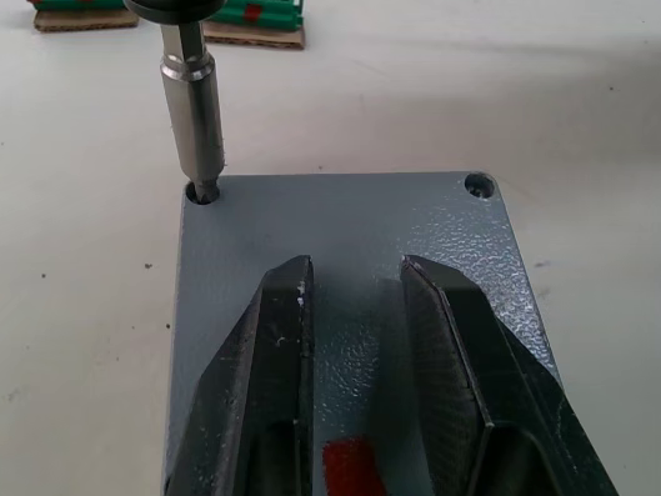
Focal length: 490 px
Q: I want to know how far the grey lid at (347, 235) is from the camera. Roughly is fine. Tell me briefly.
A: The grey lid at (347, 235) sits 11 cm from the camera.
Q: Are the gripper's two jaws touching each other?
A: No, there's a gap between them.
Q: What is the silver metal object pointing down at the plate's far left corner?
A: It looks like a screwdriver bit in a metal bit holder.
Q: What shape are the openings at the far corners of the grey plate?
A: Round.
